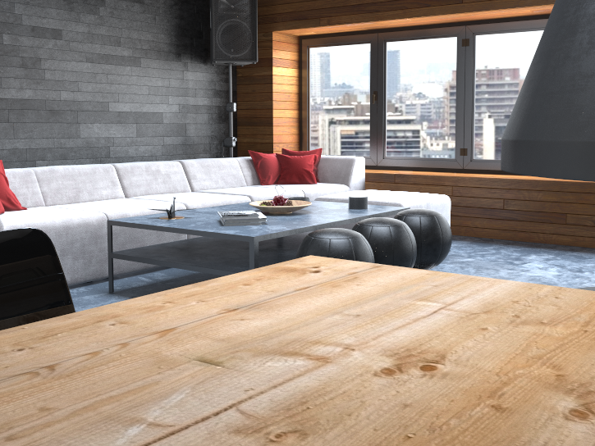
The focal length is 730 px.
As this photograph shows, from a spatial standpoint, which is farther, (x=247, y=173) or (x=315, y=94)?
(x=315, y=94)

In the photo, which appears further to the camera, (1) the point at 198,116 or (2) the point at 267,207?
(1) the point at 198,116

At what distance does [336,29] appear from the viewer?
7.33m

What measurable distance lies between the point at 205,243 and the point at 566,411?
405cm

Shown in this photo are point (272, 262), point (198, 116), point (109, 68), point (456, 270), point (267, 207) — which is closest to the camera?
point (272, 262)

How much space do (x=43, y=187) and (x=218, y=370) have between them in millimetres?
4587

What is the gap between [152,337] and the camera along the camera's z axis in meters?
0.87

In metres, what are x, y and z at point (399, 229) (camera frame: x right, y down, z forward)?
(0.55, 0.03, 3.95)

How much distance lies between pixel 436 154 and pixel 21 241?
625 cm

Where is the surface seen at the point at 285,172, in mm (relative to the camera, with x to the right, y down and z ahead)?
(-113, -469, 6741)

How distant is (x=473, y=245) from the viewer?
5.93 metres

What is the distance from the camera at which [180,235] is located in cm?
509

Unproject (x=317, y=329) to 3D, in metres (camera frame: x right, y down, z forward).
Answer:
(0.02, 0.13, 0.90)

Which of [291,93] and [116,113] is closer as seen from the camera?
[116,113]

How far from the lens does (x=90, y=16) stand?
632 centimetres

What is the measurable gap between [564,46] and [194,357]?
1348 millimetres

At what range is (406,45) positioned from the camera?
7.10 m

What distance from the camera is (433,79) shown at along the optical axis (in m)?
6.96

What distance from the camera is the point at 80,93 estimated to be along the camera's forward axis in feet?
20.7

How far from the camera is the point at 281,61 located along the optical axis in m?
7.64

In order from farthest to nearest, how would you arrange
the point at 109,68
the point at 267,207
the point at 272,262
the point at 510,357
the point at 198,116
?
the point at 198,116 → the point at 109,68 → the point at 267,207 → the point at 272,262 → the point at 510,357

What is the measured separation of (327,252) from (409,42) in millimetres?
4183

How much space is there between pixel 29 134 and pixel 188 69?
189 cm
